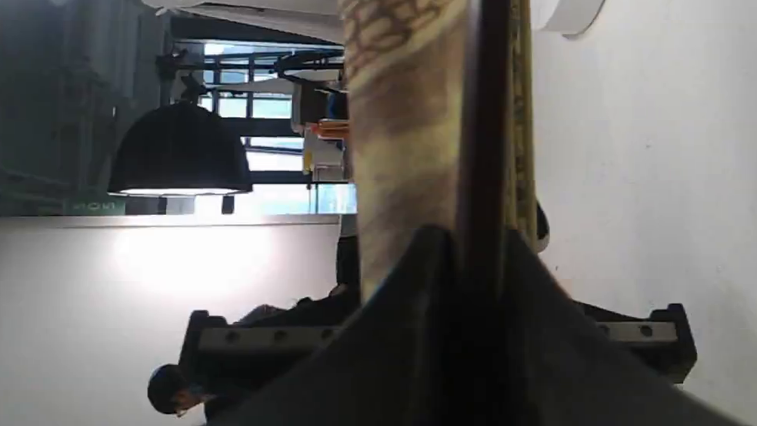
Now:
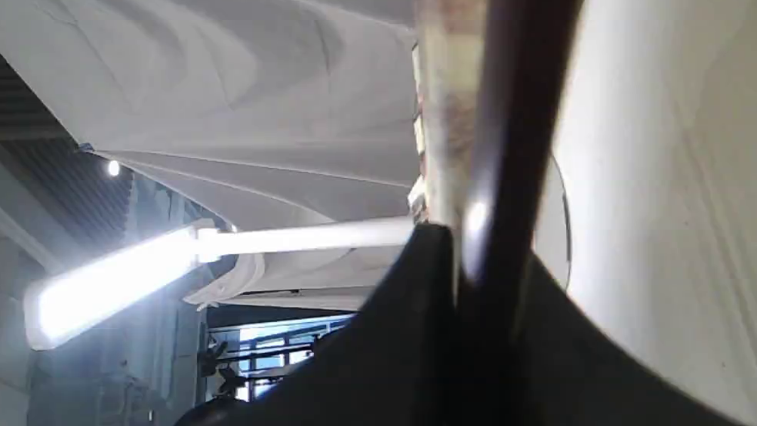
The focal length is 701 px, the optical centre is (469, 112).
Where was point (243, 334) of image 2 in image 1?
[208, 48]
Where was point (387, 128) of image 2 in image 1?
out of view
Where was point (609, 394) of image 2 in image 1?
on the gripper
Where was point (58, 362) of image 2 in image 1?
[14, 42]
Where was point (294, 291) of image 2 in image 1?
[260, 10]
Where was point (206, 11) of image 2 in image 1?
out of view
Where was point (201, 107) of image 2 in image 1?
out of view
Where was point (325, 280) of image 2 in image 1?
[293, 2]
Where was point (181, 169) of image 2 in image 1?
out of view
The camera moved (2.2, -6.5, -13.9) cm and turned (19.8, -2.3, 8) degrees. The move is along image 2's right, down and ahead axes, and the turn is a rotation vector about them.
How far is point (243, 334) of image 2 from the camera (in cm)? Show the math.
In image 1: (208, 48)
Lens distortion: small
With the camera's turn undone = (208, 48) rotated by (-19.8, 2.3, -8) degrees = (241, 329)
Shift in y = 329 - 334 = -5 px, too small to triangulate
Depth by eye ≈ 556.3 cm
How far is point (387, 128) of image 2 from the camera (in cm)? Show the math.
In image 1: out of view, so can't triangulate
Depth by eye ≈ 227.0 cm
